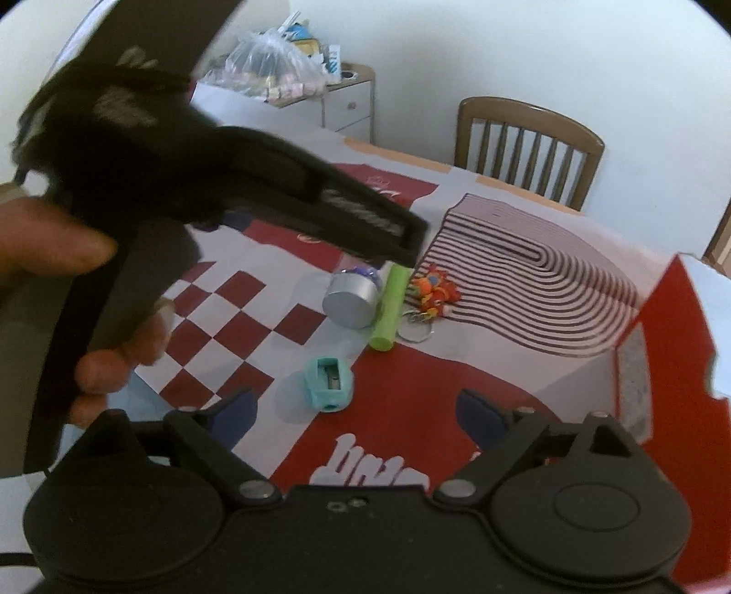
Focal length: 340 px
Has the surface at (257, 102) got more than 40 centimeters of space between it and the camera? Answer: yes
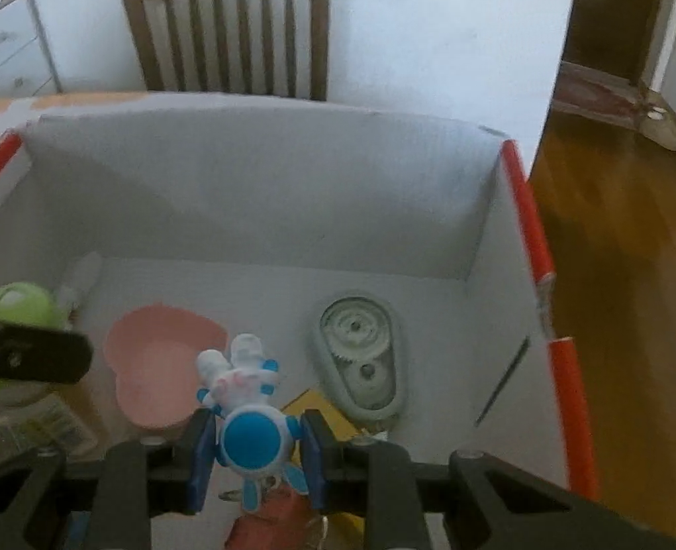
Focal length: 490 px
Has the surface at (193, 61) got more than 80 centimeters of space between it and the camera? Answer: yes
